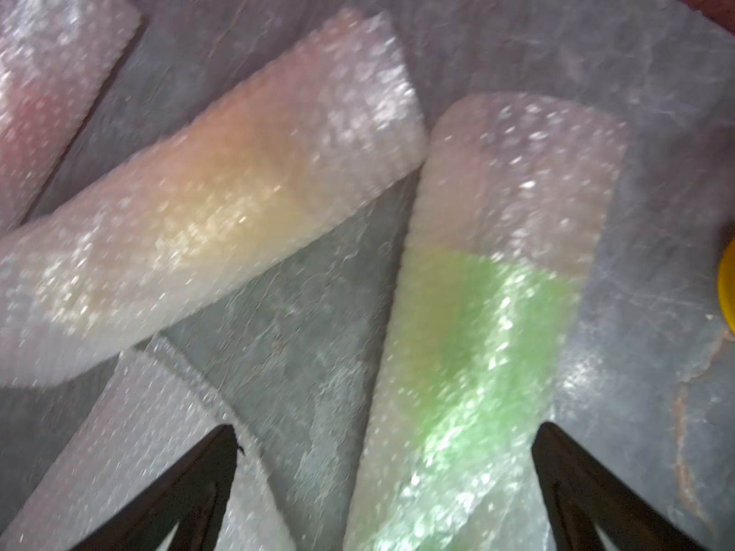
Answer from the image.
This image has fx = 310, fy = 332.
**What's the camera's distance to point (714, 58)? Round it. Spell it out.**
seven inches

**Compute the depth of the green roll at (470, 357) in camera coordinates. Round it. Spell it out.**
five inches

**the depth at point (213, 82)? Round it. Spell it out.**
ten inches

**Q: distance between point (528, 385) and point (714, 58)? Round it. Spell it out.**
ten inches

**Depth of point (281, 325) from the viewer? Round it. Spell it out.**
ten inches

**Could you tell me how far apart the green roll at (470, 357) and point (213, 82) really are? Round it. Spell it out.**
eleven inches

